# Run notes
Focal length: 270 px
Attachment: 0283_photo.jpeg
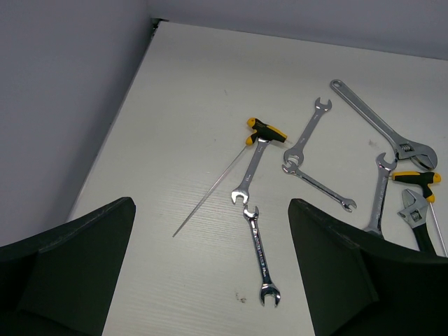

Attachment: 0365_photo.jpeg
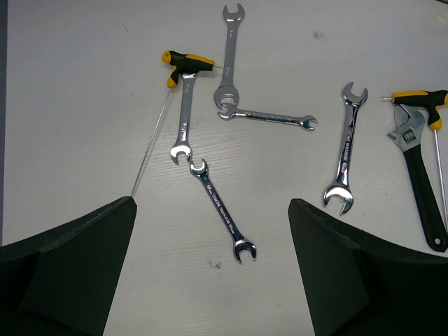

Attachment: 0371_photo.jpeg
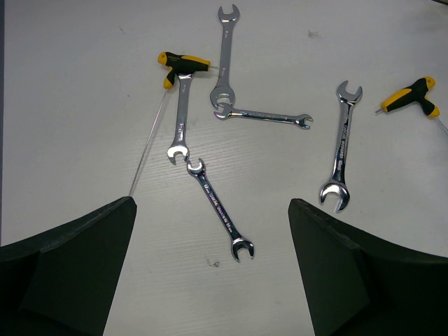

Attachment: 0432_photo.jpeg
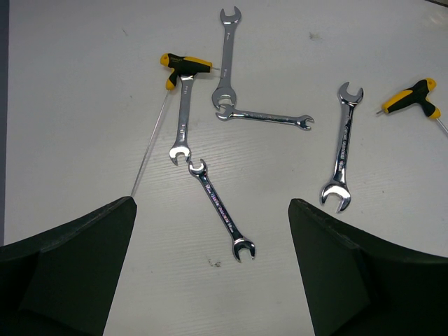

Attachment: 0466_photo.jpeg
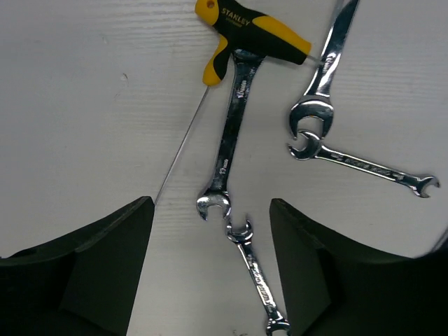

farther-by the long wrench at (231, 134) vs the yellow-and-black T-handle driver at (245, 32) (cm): 4
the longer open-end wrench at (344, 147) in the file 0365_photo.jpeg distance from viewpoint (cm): 36
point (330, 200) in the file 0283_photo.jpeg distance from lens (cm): 44
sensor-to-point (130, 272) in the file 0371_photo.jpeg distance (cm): 34
